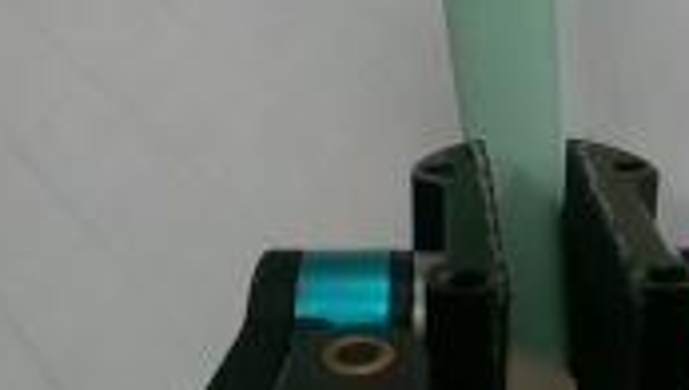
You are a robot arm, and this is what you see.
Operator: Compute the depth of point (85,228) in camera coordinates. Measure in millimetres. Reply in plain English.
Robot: Point (85,228) sits about 187mm away.
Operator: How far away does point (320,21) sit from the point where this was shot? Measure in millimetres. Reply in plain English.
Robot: Close to 182mm.
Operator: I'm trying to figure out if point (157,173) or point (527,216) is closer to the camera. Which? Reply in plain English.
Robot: It looks like point (527,216) is nearer.
